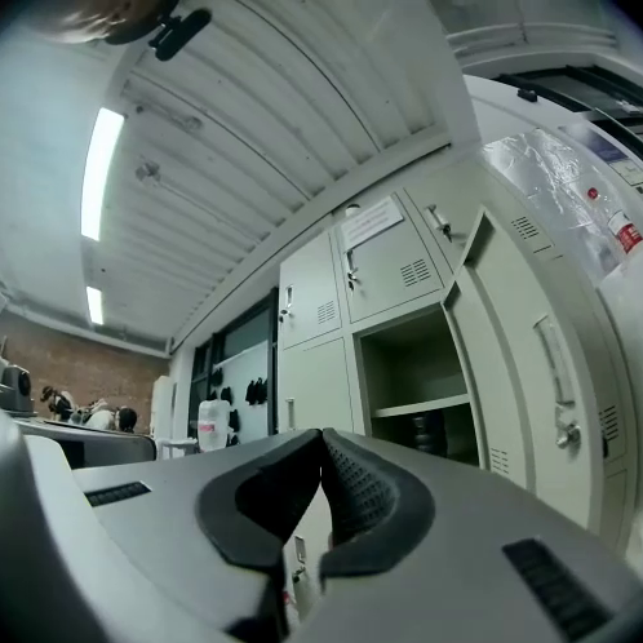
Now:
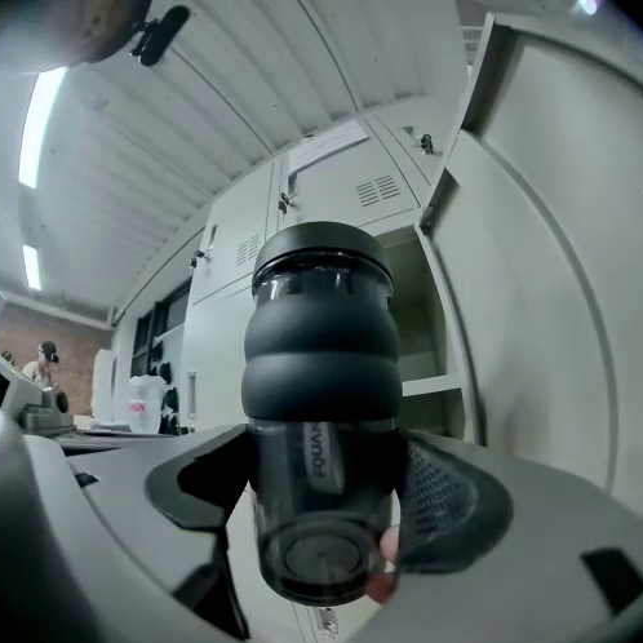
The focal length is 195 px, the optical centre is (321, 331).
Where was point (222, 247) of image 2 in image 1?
[302, 307]
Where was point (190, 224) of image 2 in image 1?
[243, 266]
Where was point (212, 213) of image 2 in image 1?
[282, 274]
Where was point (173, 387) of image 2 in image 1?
[234, 409]
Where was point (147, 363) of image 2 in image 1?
[207, 387]
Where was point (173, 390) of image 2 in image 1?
[234, 412]
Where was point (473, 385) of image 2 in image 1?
[475, 400]
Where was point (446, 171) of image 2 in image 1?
[455, 282]
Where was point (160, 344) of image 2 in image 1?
[220, 370]
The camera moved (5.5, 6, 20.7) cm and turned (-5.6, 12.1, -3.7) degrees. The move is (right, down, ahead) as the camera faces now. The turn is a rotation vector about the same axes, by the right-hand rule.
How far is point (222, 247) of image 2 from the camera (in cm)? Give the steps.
In image 1: (302, 307)
Lens distortion: too large to triangulate
Depth ≈ 47.8 cm
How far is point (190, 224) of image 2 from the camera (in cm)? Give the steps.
In image 1: (243, 266)
Lens distortion: too large to triangulate
Depth ≈ 172.6 cm
